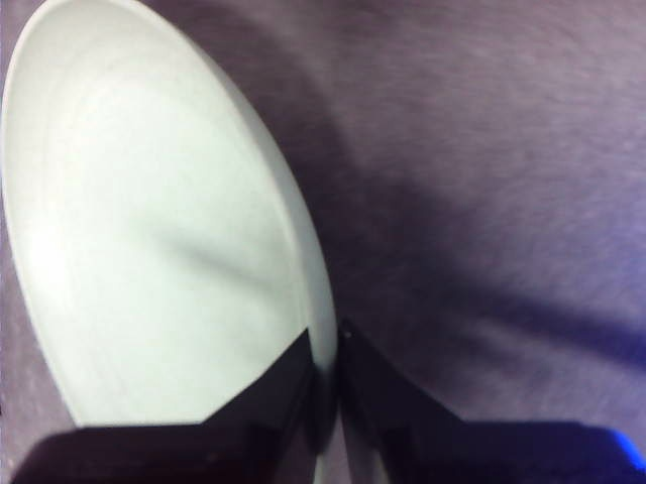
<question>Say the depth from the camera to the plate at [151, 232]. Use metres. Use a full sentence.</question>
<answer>The camera sees the plate at [151, 232] at a depth of 0.178 m.</answer>
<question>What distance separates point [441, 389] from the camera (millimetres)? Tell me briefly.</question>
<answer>The camera sees point [441, 389] at a depth of 147 mm.</answer>
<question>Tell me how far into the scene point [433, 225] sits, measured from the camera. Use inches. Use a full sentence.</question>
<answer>From the viewpoint of this photo, point [433, 225] is 5.5 in away.</answer>
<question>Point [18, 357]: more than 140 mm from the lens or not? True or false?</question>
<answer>true</answer>
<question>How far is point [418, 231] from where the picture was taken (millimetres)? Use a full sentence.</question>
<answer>From the viewpoint of this photo, point [418, 231] is 143 mm away.</answer>
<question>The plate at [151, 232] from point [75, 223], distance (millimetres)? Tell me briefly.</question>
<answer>From the plate at [151, 232] to point [75, 223] it is 51 mm.</answer>
